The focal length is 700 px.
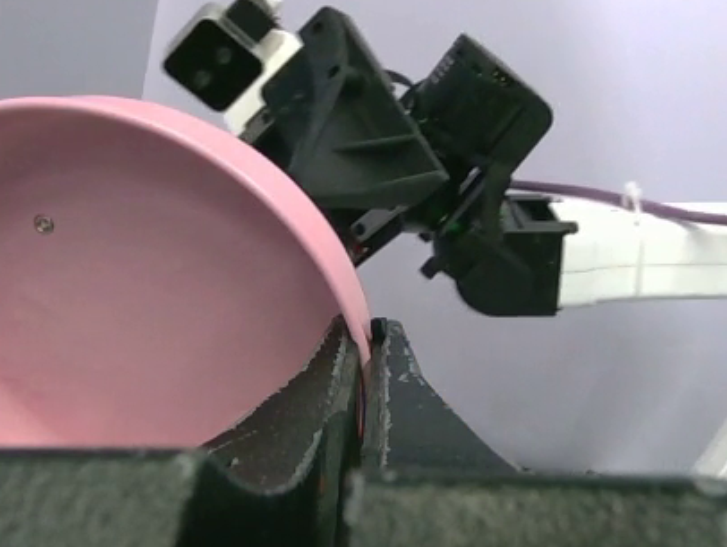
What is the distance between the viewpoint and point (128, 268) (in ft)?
0.520

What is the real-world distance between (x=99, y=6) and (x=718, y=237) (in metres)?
0.690

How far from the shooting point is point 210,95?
1.245ft

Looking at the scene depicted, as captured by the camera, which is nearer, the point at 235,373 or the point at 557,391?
the point at 235,373

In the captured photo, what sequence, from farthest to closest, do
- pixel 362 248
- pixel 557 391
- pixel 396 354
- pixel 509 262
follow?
1. pixel 557 391
2. pixel 509 262
3. pixel 362 248
4. pixel 396 354

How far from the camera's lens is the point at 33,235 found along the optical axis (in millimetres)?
157

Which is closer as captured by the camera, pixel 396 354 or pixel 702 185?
pixel 396 354

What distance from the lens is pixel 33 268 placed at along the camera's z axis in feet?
0.527

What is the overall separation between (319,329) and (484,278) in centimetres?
26.7

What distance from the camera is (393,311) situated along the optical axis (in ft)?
2.948

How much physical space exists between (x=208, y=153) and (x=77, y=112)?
27mm

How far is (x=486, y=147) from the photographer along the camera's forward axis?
1.247ft

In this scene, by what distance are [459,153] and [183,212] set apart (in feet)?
0.837

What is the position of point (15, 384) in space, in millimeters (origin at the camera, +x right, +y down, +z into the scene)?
(-83, 26, 172)

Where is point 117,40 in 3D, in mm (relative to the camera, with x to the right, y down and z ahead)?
(-292, -277, 837)

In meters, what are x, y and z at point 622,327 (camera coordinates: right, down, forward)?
(0.305, 0.063, 0.812)

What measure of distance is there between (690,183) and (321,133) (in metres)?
0.605

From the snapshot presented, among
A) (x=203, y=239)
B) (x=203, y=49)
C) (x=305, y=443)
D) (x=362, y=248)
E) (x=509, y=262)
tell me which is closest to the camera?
(x=305, y=443)

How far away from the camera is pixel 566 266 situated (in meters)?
0.415

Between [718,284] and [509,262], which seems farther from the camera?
[718,284]

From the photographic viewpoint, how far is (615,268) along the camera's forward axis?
16.60 inches

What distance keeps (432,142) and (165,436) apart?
9.90 inches

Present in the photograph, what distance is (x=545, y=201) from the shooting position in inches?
17.10
